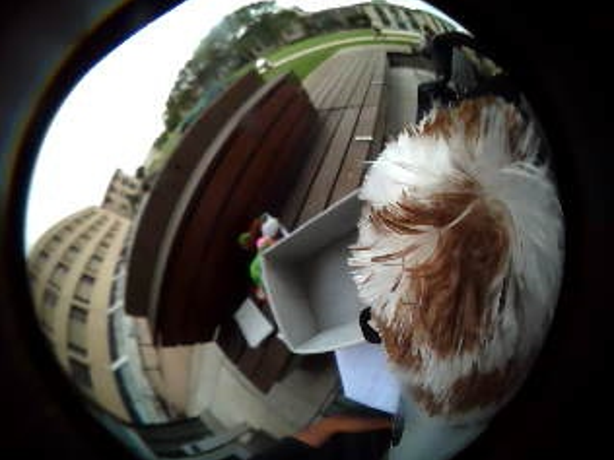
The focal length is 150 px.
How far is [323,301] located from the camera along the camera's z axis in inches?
16.77

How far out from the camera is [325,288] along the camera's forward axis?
0.437 m

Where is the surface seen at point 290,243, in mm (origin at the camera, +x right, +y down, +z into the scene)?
(-41, 35, 383)

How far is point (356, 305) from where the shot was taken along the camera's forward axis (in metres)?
0.385

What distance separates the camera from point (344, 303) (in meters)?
0.401

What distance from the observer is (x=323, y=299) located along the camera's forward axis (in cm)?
42.7

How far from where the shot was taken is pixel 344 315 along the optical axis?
0.391m

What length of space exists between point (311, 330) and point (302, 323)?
0.139ft

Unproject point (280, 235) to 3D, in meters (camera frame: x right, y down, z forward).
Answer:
(-0.134, 0.031, 0.777)

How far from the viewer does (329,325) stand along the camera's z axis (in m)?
0.398

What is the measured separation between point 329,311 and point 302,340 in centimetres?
11.7

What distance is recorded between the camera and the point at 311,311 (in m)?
0.428

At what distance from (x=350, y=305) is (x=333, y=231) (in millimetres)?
210

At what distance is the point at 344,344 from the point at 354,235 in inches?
11.32

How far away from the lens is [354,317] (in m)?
0.378

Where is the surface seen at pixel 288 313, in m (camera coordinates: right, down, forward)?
(-0.039, 0.213, 0.353)
